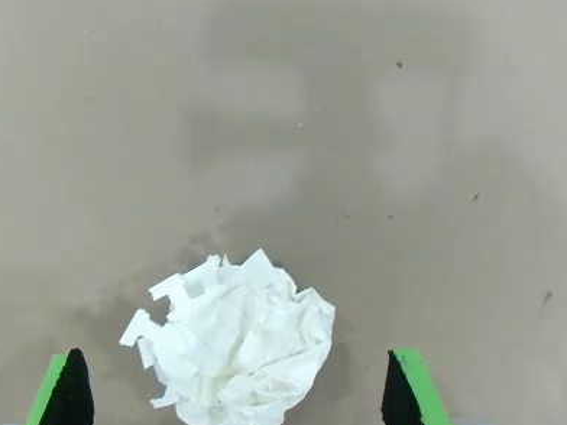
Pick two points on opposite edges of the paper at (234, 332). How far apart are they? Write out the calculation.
Physical span ≈ 5.0 cm
Edge pixels: (176, 409), (283, 269)
Span in the image = √((283 − 176)² + (409 − 269)²) = 176 px
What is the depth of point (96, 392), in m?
0.176
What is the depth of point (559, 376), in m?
0.155
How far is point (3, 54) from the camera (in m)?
0.156
